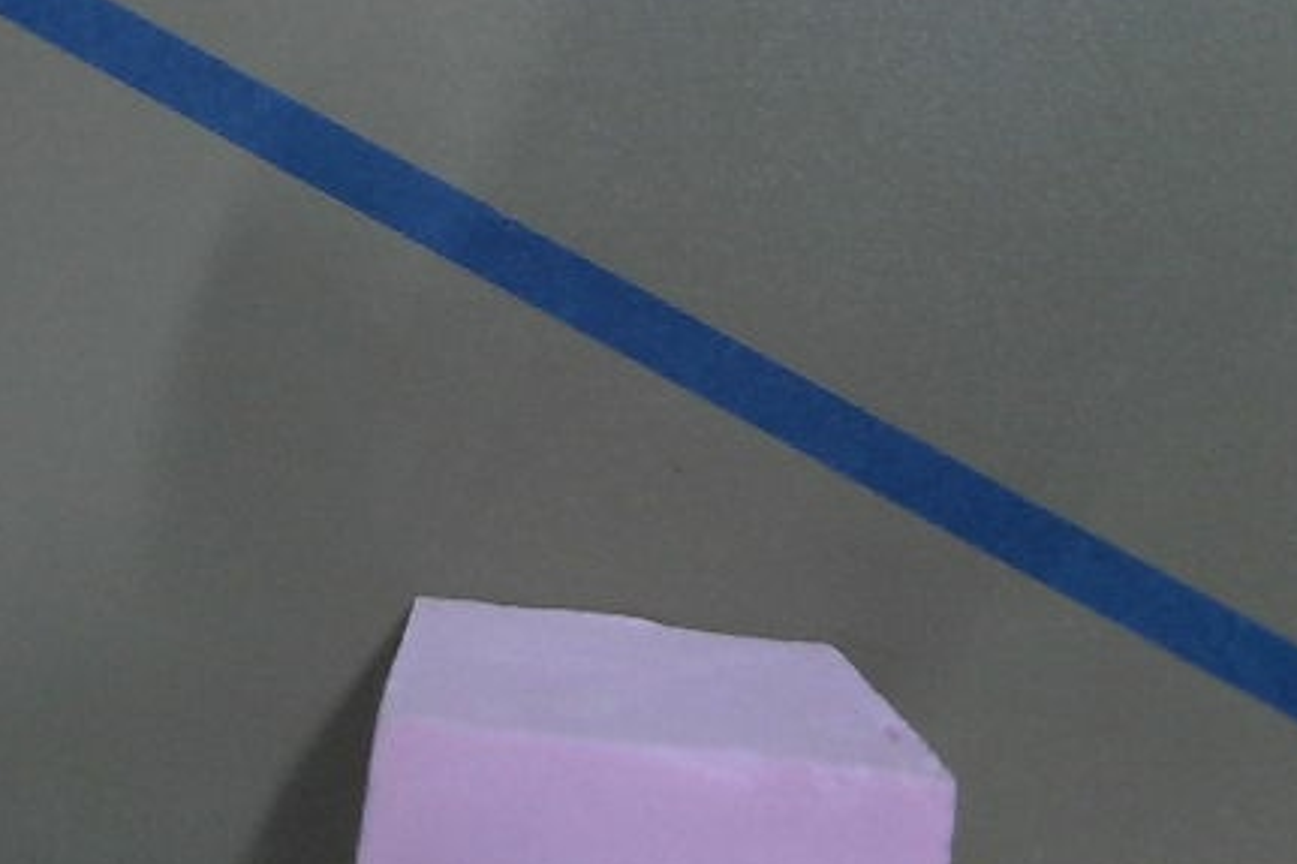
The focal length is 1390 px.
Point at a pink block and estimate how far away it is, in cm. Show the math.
Position in the image: (621, 808)
Edge pixels: (368, 798), (949, 851)
Apparent size = sqrt((949 - 368)^2 + (851 - 798)^2) = 583 px
Real size: about 6.1 cm
Distance = focal length * real size / apparent size = 1390 * 6.1 / 583 = 14.5 cm
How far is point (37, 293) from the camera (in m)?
0.208
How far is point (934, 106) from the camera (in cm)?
20.7
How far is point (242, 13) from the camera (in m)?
0.208
